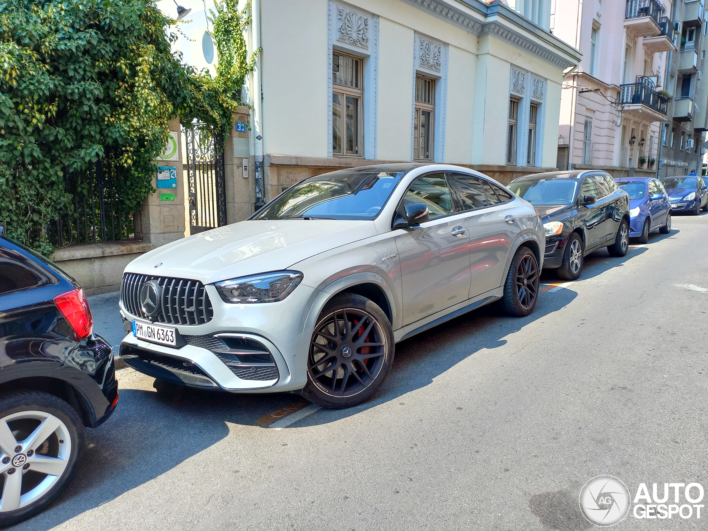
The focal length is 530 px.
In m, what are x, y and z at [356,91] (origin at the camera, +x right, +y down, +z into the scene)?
(0.06, -3.85, 11.77)

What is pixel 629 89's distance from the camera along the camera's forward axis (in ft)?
88.5

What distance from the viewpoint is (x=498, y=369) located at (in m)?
4.57

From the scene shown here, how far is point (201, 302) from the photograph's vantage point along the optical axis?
134 inches

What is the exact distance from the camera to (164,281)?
361 cm

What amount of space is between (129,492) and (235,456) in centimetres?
61

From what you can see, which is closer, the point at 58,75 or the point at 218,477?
the point at 218,477

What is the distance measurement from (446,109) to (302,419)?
40.6 ft

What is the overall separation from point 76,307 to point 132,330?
92cm

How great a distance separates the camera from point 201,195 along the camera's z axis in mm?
9797

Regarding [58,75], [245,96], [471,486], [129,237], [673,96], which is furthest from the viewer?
[673,96]

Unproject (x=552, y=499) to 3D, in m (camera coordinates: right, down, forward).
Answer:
(1.01, 1.19, 2.72)

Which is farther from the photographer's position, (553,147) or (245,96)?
(553,147)

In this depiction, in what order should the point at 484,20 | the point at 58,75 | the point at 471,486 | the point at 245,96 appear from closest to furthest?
the point at 471,486
the point at 58,75
the point at 245,96
the point at 484,20

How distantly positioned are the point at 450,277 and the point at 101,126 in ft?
16.6

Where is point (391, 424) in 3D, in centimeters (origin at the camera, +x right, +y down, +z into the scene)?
(25, 107, 357)

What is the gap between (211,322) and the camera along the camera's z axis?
3354 mm

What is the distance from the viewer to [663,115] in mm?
31516

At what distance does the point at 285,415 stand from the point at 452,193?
2686mm

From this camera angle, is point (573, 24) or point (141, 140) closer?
point (141, 140)

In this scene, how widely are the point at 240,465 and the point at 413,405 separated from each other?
4.37ft

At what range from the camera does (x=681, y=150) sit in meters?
43.1

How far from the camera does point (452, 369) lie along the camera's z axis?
4570 mm
